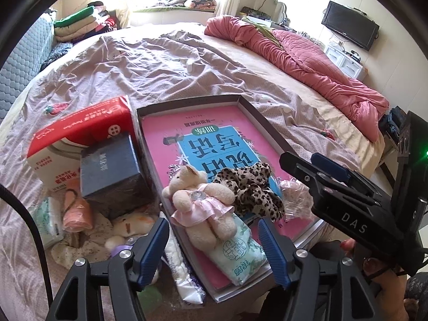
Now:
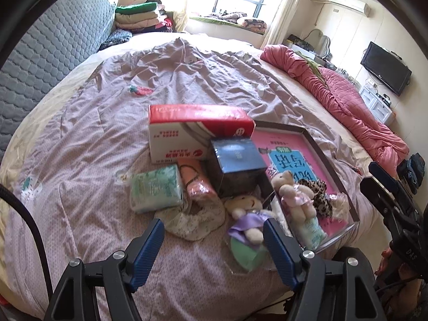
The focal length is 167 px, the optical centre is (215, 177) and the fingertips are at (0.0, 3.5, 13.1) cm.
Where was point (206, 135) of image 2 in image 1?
[77, 149]
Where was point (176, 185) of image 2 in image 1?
[49, 221]
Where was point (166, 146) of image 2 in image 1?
[51, 173]
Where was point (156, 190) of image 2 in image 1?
[40, 228]
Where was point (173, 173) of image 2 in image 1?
[46, 207]
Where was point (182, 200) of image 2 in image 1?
[61, 235]
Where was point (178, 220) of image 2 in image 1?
[64, 255]
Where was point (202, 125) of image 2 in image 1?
[67, 141]
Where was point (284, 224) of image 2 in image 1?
[173, 257]
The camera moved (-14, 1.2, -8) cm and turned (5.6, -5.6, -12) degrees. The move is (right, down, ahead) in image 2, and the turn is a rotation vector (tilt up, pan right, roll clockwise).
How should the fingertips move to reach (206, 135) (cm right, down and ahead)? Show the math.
Same point in image 1: (77, 149)
Lens distortion: too large to triangulate
Estimated depth ≈ 26.0 cm
Right of the camera ≈ -1.3 cm
Down from the camera ≈ -6.7 cm
From the fingertips = (right, down, depth) - fingertips = (-1.3, -6.7, 26.0) - (0.0, 3.5, 13.1) = (-1.3, -10.2, 12.9) cm
If I closed now, would that point be between the fingertips? no
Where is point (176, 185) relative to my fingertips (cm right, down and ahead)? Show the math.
Same point in image 1: (49, 221)
Lens distortion: too large to triangulate
Estimated depth ≈ 20.9 cm
Right of the camera = (x - centre x) × depth / focal length = (176 - 215) × 20.9 / 167 = -4.9 cm
Down from the camera = (y - centre y) × depth / focal length = (185 - 177) × 20.9 / 167 = 1.0 cm
From the fingertips = (right, down, depth) - fingertips = (-4.9, 1.0, 20.9) - (0.0, 3.5, 13.1) = (-4.9, -2.5, 7.8) cm
If I closed now, would that point be between the fingertips? no
